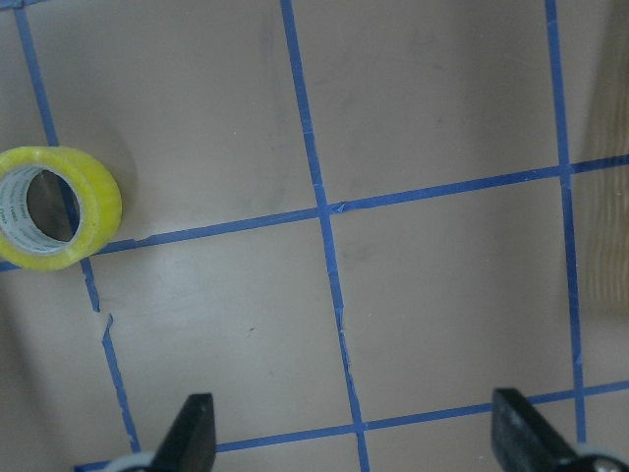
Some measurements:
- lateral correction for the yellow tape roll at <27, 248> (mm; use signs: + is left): 278
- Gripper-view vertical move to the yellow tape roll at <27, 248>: up
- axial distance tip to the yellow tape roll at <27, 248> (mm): 261
